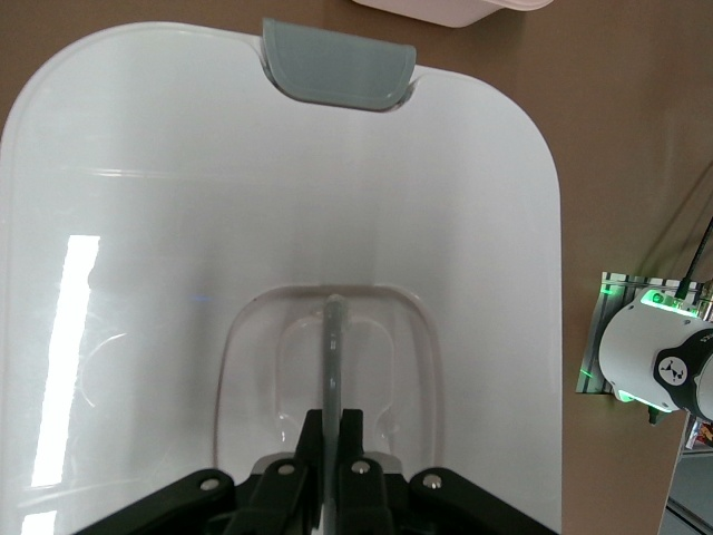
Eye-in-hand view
the grey clip measured width: 3 cm
the grey clip longest visible dimension: 6 cm
depth at the grey clip: 19 cm
